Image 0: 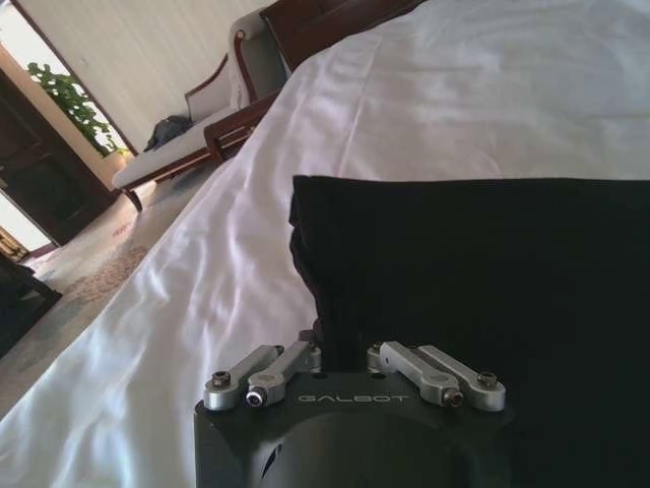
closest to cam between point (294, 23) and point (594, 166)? Point (594, 166).
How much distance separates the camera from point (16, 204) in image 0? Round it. Approximately 3.8 meters.
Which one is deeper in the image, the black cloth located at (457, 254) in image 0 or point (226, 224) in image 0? Point (226, 224) in image 0.
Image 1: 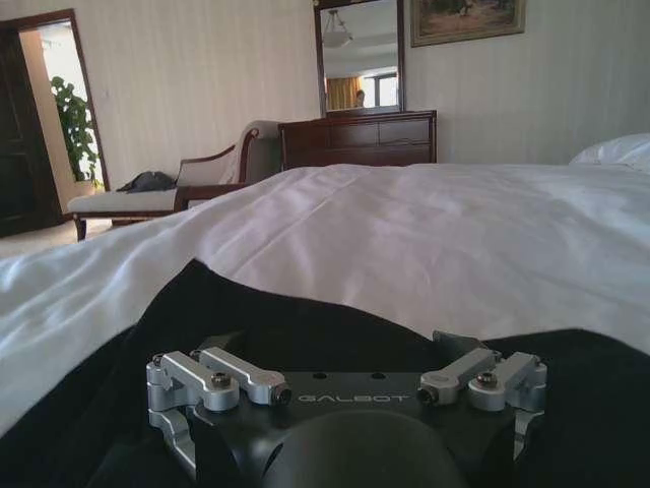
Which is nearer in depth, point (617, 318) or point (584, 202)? Point (617, 318).
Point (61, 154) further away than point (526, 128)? Yes.
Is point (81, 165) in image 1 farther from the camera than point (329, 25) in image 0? Yes.
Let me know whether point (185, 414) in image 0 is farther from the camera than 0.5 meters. No.
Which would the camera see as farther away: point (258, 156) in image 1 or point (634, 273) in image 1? Point (258, 156) in image 1.
